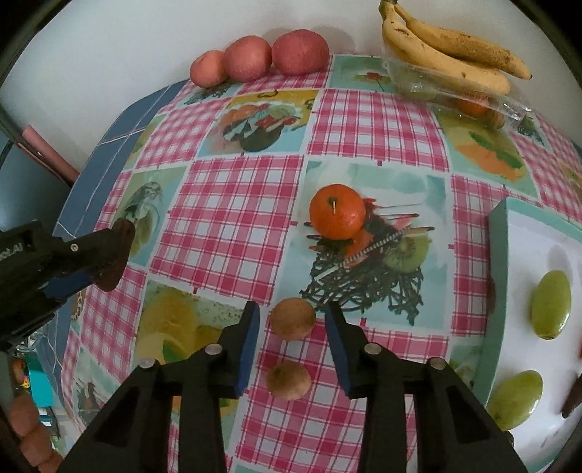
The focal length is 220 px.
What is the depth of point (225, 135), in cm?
21.1
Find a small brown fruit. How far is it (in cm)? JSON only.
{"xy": [293, 319], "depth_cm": 11.2}
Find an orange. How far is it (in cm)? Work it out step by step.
Location: (337, 211)
Edges: (311, 199), (363, 225)
Apparent span = √((363 - 311)² + (225 - 199)²) = 58 px
Real span ≈ 3.6 cm
Depth = focal length · real span / apparent span = 220 · 3.6 / 58 = 13.7 cm
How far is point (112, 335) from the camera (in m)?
0.165
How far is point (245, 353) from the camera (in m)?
0.078
